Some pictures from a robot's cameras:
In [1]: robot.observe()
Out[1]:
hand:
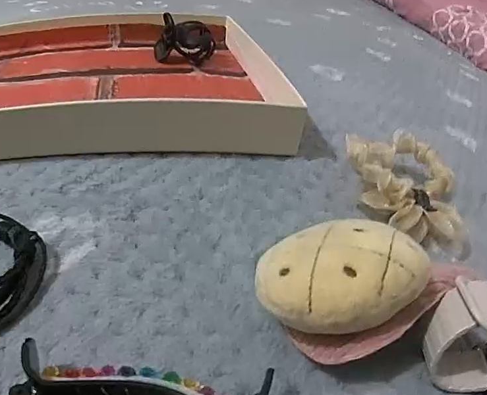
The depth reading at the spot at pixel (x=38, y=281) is 5.6 inches.
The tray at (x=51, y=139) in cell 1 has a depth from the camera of 8.2 inches.
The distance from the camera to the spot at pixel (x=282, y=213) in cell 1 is 8.1 inches.
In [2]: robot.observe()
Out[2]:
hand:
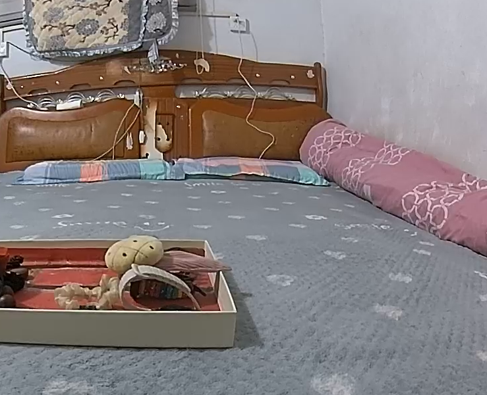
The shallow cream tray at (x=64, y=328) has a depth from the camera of 11.9 inches.
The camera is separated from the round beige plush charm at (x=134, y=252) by 15.2 inches.
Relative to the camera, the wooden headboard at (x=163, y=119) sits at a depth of 79.8 inches.
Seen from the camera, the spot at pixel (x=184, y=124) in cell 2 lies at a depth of 80.5 inches.
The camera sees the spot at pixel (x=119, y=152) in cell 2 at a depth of 76.9 inches.
